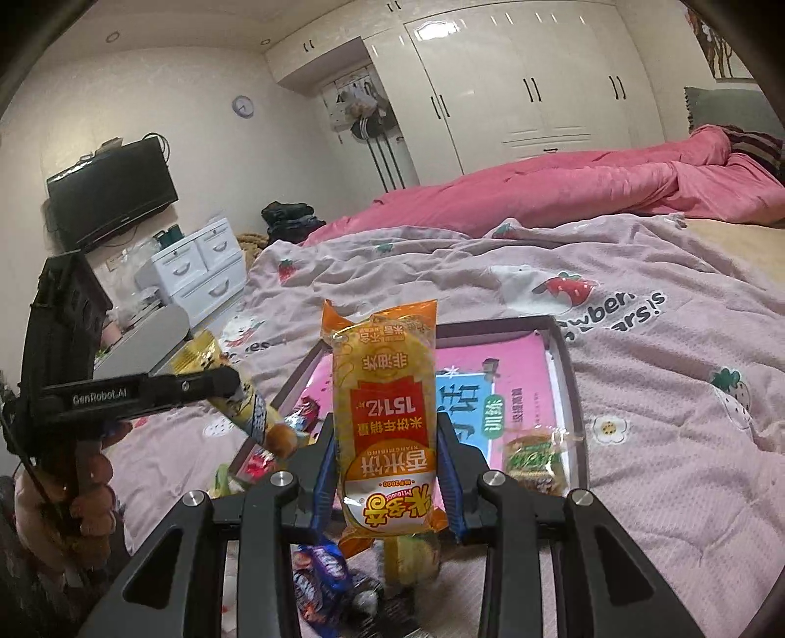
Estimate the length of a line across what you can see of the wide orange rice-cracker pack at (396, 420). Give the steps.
Physical span ≈ 3.5 cm
Opposite edges: (333, 421), (436, 420)
Span in pixels = sqrt((436 - 333)^2 + (421 - 420)^2) = 103 px
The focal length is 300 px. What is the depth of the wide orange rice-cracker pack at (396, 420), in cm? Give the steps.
Distance from the camera = focal length * physical span / span in pixels = 300 * 3.5 / 103 = 10.2 cm
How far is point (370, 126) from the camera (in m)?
2.628
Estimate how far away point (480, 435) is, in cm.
23.8
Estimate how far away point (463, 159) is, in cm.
213.0
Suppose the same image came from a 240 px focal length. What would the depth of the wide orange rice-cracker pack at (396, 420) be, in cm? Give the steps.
Distance from the camera = focal length * physical span / span in pixels = 240 * 3.5 / 103 = 8.2 cm
